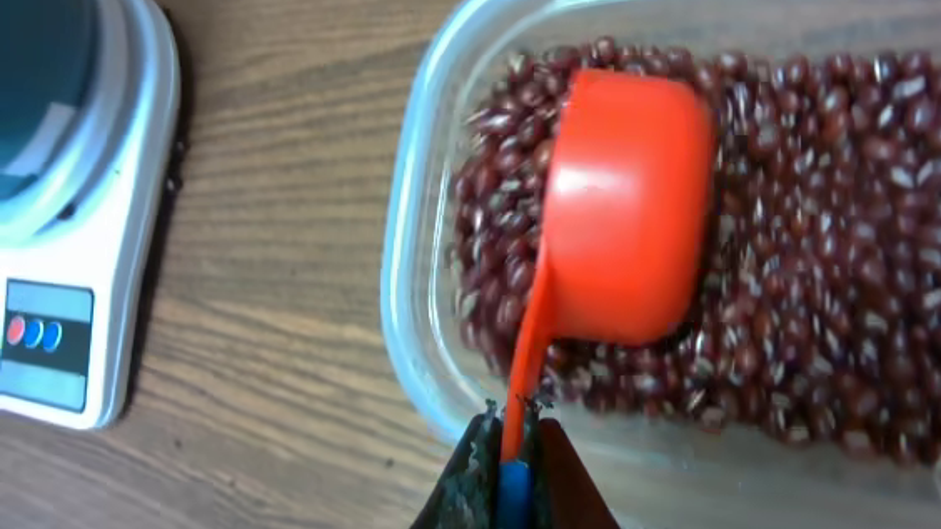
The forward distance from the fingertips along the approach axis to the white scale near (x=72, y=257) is 14.6 cm.
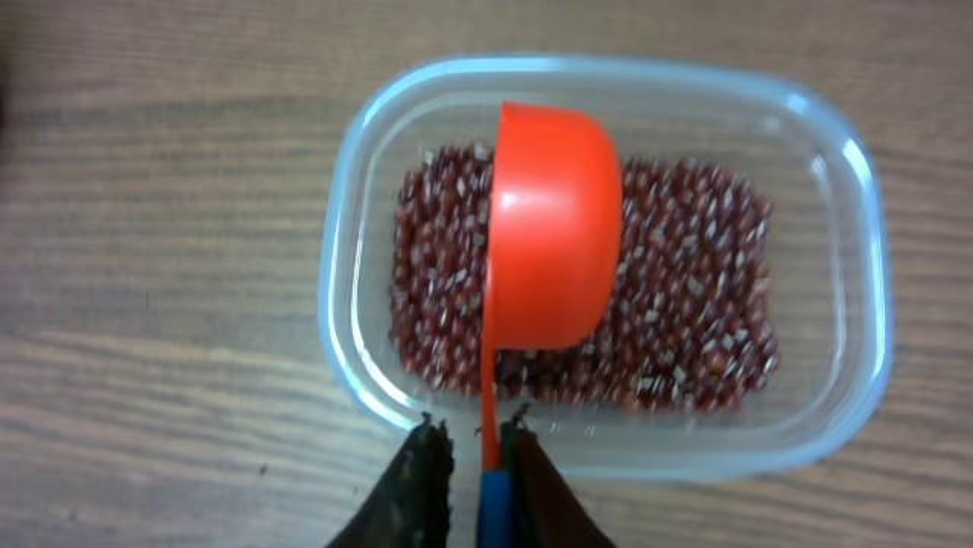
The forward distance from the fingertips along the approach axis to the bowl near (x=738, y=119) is 16.0 cm.
